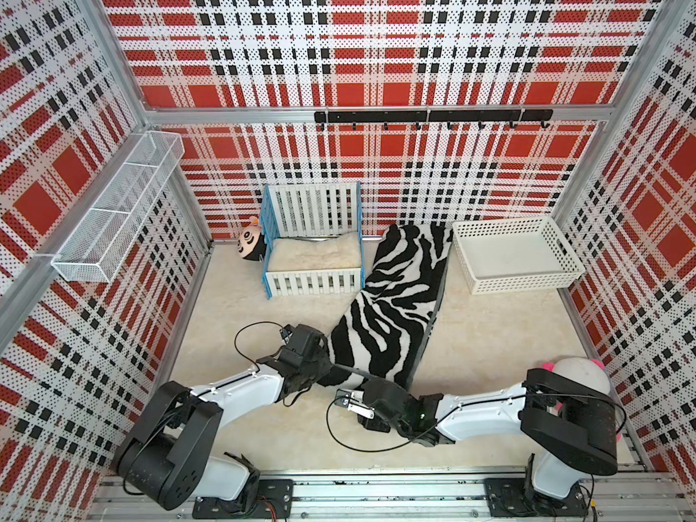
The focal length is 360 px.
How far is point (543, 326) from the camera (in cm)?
102.7
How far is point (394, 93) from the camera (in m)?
0.893
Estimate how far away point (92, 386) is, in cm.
75.6
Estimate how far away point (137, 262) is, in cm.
91.3
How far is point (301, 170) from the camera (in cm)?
108.8
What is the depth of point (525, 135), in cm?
98.6
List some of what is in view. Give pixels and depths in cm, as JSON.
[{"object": "white plastic basket", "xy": [539, 260], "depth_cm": 118.2}, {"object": "white wire mesh shelf", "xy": [125, 213], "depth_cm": 71.0}, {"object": "black hook rail", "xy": [515, 116], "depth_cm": 89.9}, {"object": "panda plush toy", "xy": [251, 244], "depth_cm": 111.2}]
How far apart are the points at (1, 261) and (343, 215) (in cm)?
83.3
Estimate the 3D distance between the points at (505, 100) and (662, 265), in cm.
53.2
